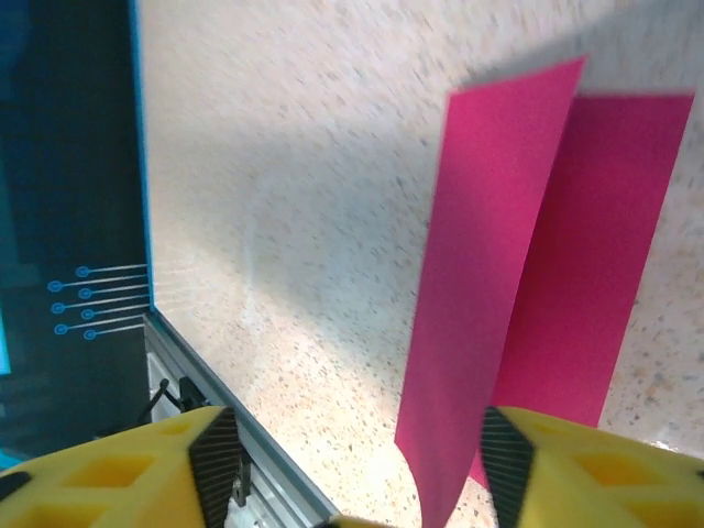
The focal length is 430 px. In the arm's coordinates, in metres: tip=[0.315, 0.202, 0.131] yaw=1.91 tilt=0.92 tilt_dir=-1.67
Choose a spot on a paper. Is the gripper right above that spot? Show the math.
Paper: at (548, 310)
Where the gripper would land: (593, 330)
Error right in the image ≈ -0.018 m
Error up in the image ≈ 0.005 m
Image right, in the arm's axes = (cos(yaw), sin(yaw)) = (cos(1.91), sin(1.91)) = (-0.333, 0.943)
Image up, in the arm's axes = (-sin(yaw), cos(yaw)) = (-0.943, -0.333)
Move = error right * image right + error up * image up = -0.018 * (-0.333, 0.943) + 0.005 * (-0.943, -0.333) = (0.001, -0.019) m
Goal = tip + move = (0.315, 0.202) + (0.001, -0.019) = (0.316, 0.183) m
Length of the move = sqrt(0.001^2 + (-0.019)^2) = 0.019 m
Lined up (within 0.02 m)? 0.019 < 0.02, so yes
